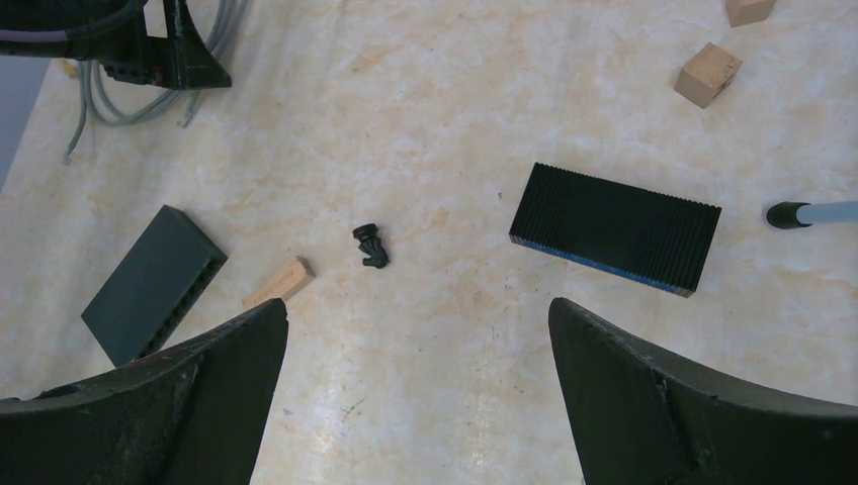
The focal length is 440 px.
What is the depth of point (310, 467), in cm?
38.8
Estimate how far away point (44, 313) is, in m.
0.542
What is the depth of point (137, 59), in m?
0.443
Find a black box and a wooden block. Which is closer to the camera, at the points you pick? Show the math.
Black box: pixel (174, 260), depth ≈ 46.3 cm
Wooden block: pixel (710, 70), depth ≈ 33.3 cm
Compare the depths: 33.3 < 46.3
Closer to the camera: wooden block
